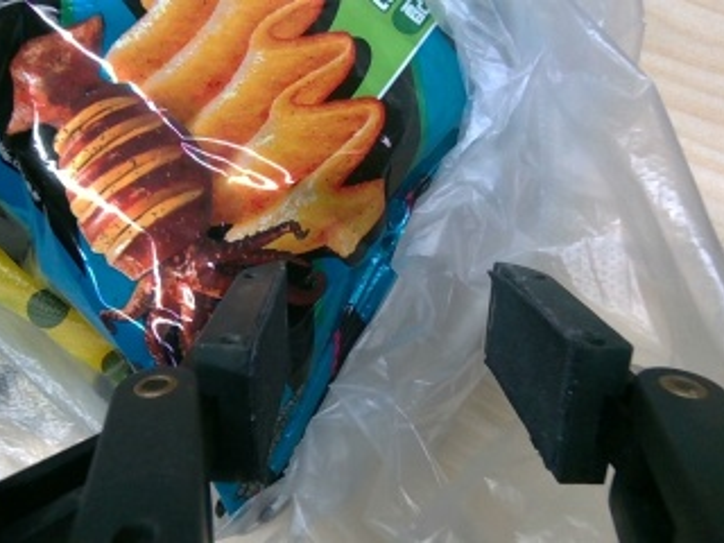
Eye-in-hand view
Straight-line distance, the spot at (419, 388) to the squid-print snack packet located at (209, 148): 8.2 cm.
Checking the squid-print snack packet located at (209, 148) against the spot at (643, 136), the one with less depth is the squid-print snack packet located at (209, 148).
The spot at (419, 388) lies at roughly 13.3 cm from the camera.
